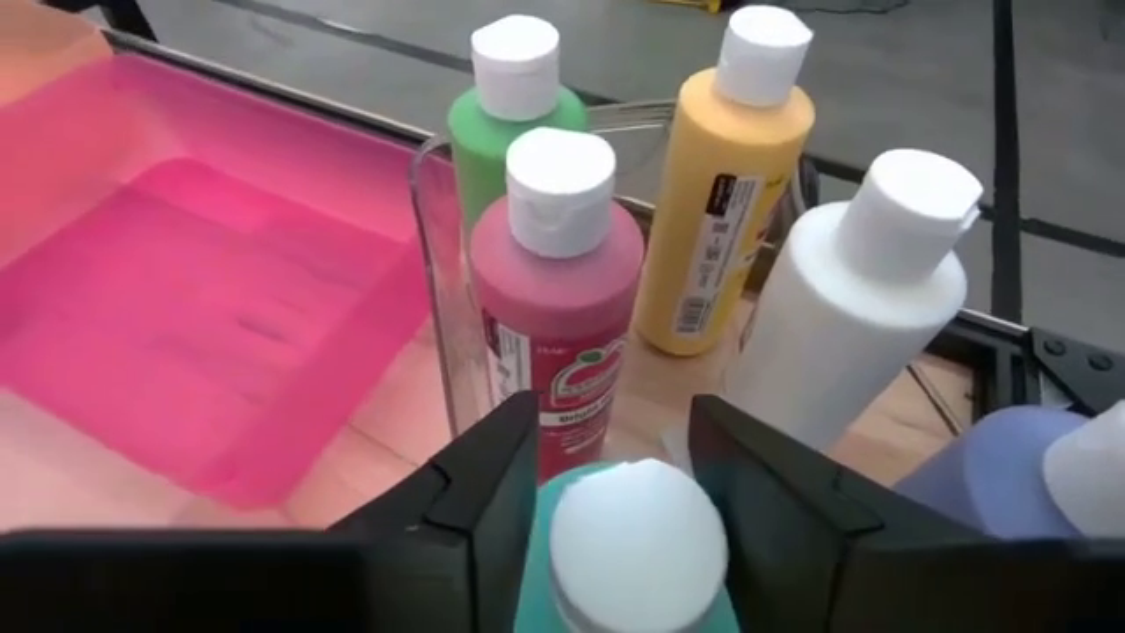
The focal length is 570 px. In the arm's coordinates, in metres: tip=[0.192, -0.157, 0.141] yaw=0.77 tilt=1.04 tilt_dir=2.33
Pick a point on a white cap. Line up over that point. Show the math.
White cap: pixel (633, 538)
Where the gripper would land: (579, 609)
Gap right in the picture ≈ -0.001 m
Gap up in the picture ≈ -0.028 m (measured parallel to the ground, though from here the point appears above the landing spot)
Picture right, in the arm's axes = (cos(yaw), sin(yaw)) = (cos(0.77), sin(0.77)) = (0.718, 0.696)
Picture up, in the arm's axes = (-sin(yaw), cos(yaw)) = (-0.696, 0.718)
Move = gap right × picture right + gap up × picture up = -0.001 × (0.718, 0.696) + (-0.028) × (-0.696, 0.718) = (0.019, -0.021) m
Goal = tip + move = (0.192, -0.157) + (0.019, -0.021) = (0.211, -0.178) m
Distance to move = √(0.019² + (-0.021)²) = 0.028 m
Lined up before the move (within 0.02 m)? 0.028 ≥ 0.02, so no
